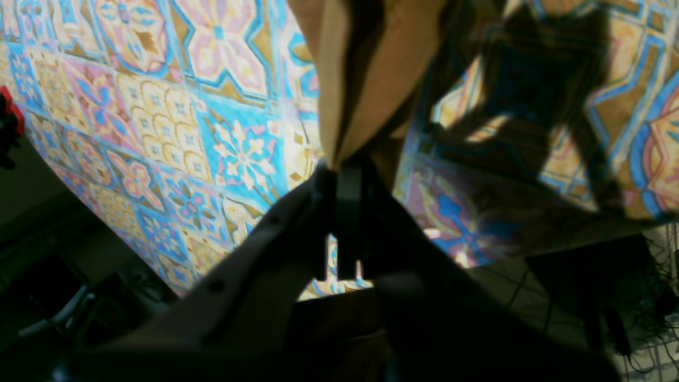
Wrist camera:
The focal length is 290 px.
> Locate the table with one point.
(174, 132)
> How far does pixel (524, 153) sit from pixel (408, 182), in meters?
0.064
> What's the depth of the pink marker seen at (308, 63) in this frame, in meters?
not in this picture
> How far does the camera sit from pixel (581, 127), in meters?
0.127
